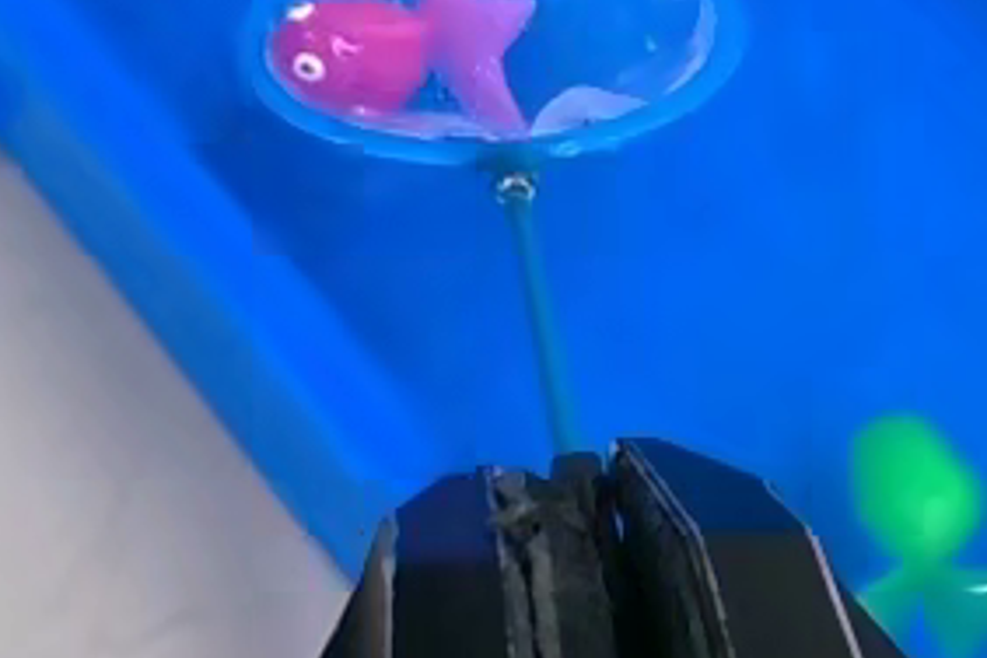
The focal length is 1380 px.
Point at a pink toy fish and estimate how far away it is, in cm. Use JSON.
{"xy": [355, 43], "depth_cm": 21.4}
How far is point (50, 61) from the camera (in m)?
0.174
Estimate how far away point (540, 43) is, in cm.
22.5
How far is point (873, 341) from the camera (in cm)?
23.4
